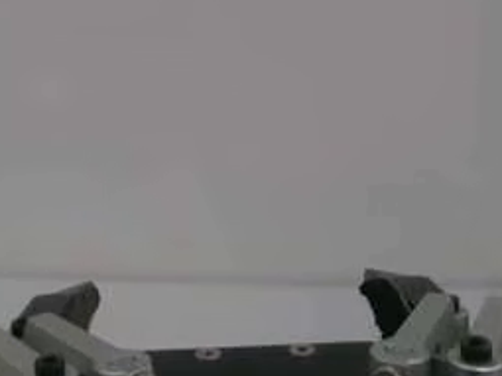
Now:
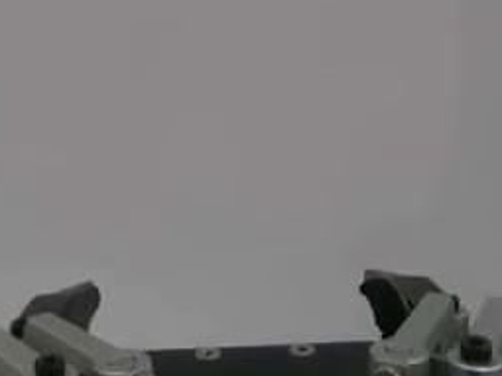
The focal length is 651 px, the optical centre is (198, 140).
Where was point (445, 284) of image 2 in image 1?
[452, 216]
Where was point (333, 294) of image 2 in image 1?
[342, 221]
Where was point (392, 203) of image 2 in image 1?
[404, 133]
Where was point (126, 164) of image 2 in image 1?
[147, 84]
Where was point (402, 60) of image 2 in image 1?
out of view
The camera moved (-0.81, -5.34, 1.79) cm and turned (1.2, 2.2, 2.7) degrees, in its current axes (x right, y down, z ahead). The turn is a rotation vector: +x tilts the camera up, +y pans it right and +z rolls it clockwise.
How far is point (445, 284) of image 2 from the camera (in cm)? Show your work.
Same point in image 1: (452, 216)
Lens distortion: small
Without the rotation = (452, 216) rotated by (-1.2, -2.2, -2.7) degrees = (428, 217)
Shift in y = 217 - 284 = -67 px
Pixels from centre = 217 - 140 = 77 px
Depth = (focal length × move down - pixels from centre × move ahead) / shift = (651 × (-5.34) - 77 × 1.79) / (-67) = (-3476.34 - 137.83) / (-67) = -3614.17 / (-67) = 53.9 cm
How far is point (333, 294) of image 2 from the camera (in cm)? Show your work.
Same point in image 1: (342, 221)
Lens distortion: small
Without the rotation = (342, 221) rotated by (-1.2, -2.2, -2.7) degrees = (320, 228)
Shift in y = 228 - 294 = -66 px
Pixels from centre = 228 - 140 = 88 px
Depth = (focal length × move down - pixels from centre × move ahead) / shift = (651 × (-5.34) - 88 × 1.79) / (-66) = (-3476.34 - 157.52) / (-66) = -3633.86 / (-66) = 55.1 cm
